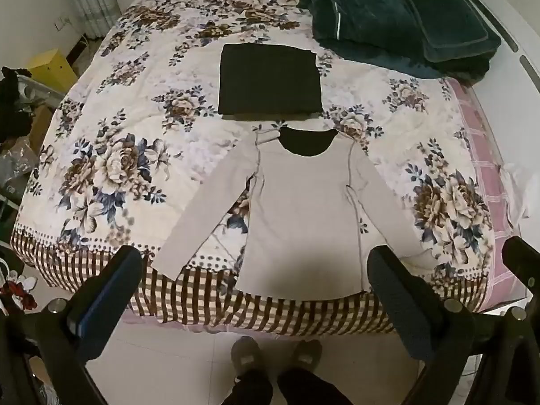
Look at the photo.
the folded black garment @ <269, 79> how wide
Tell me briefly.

Width-wise, the folded black garment @ <269, 79> comes in at 30.9 cm.

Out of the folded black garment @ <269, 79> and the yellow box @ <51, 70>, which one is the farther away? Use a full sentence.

Of the two, the folded black garment @ <269, 79> and the yellow box @ <51, 70>, the farther is the yellow box.

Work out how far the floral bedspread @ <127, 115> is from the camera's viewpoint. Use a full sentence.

Looking through the camera, the floral bedspread @ <127, 115> is about 87.8 cm away.

